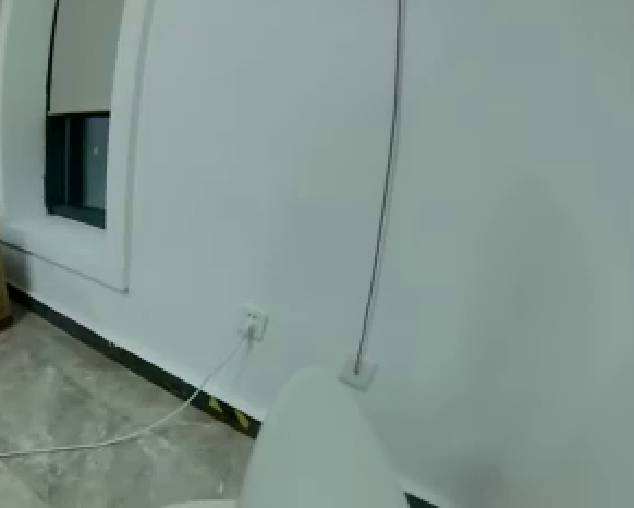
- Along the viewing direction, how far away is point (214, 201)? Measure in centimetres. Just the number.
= 97.1
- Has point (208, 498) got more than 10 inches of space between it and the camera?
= Yes.
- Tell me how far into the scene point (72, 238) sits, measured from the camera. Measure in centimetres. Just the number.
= 133.1
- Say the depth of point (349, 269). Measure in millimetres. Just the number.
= 887
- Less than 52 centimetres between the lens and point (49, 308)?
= No.
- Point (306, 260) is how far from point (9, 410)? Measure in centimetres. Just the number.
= 115.0
